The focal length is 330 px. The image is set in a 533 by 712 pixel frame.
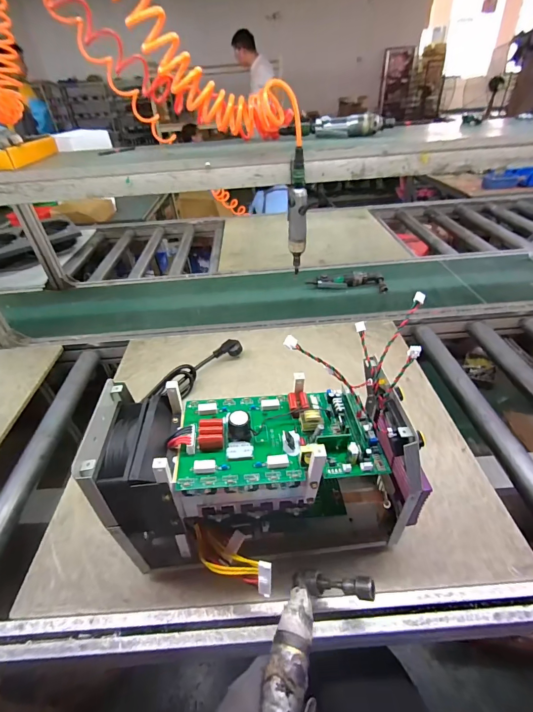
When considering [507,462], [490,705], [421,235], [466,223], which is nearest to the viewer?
[507,462]

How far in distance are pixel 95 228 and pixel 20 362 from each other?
1132 millimetres

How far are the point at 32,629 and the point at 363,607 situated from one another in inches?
16.54

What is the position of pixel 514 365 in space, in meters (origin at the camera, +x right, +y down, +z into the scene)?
(0.581, 0.021, 0.780)

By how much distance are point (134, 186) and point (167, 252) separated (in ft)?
5.366

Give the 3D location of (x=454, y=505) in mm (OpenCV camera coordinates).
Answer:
(290, 230, 512)

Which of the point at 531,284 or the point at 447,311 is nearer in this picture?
the point at 447,311

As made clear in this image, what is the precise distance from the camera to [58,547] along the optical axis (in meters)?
0.496

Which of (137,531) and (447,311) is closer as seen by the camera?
(137,531)

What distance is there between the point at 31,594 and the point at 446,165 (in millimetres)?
1031

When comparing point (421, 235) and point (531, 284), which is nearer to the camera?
point (531, 284)

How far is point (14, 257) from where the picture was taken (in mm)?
1424

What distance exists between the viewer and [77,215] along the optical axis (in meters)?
1.683

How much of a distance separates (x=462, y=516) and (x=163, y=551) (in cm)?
44.3

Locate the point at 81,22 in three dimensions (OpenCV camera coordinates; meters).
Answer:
(-0.474, -0.857, 0.856)

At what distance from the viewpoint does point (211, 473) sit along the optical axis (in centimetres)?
35.9

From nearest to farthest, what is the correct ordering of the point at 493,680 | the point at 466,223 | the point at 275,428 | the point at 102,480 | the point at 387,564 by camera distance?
the point at 102,480 → the point at 275,428 → the point at 387,564 → the point at 493,680 → the point at 466,223

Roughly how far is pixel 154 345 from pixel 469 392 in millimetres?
759

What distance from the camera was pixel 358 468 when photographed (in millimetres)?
363

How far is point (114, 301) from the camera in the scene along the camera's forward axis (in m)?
1.059

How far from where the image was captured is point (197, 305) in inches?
39.93

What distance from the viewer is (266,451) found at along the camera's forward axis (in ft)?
1.246

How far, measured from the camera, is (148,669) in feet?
3.079
